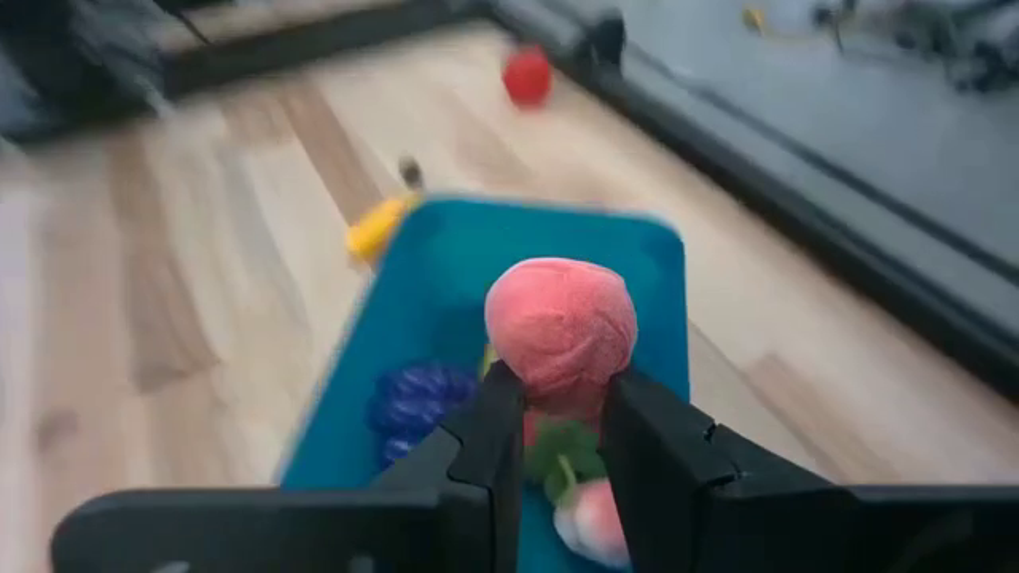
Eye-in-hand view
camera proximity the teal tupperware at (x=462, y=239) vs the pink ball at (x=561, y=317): pink ball
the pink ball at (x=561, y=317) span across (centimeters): 3
